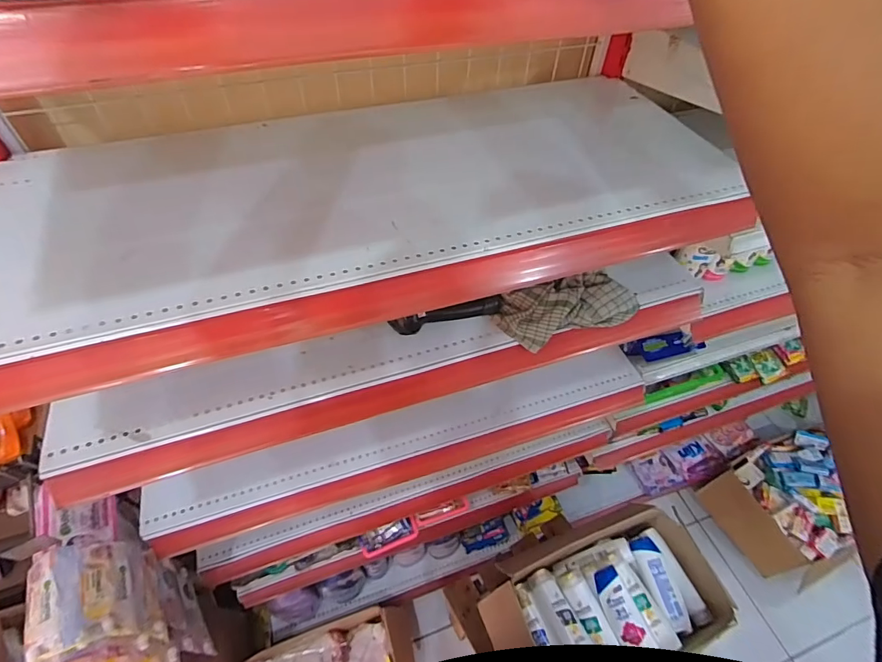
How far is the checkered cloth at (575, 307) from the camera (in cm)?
63.4
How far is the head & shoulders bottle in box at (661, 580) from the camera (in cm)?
91.8
